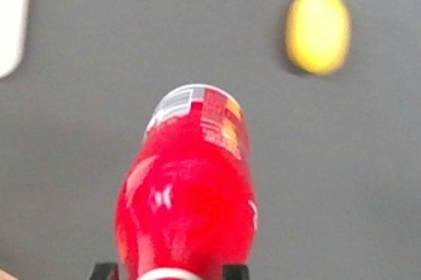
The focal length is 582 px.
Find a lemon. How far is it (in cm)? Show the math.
Position in the image: (319, 29)
Endpoints: (284, 27), (350, 33)
Apparent size = sqrt((350 - 284)**2 + (33 - 27)**2) = 66 px
True size ~ 6.5 cm
Distance from the camera = focal length * true size / apparent size = 582 * 6.5 / 66 = 57.3 cm
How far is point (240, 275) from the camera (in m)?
0.138
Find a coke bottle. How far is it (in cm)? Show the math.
Position in the image: (184, 210)
Endpoints: (118, 247), (251, 247)
Apparent size = 251 - 118 = 133 px
True size ~ 4.2 cm
Distance from the camera = focal length * true size / apparent size = 582 * 4.2 / 133 = 18.4 cm
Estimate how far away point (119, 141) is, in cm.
61.2
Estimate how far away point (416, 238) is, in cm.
63.1
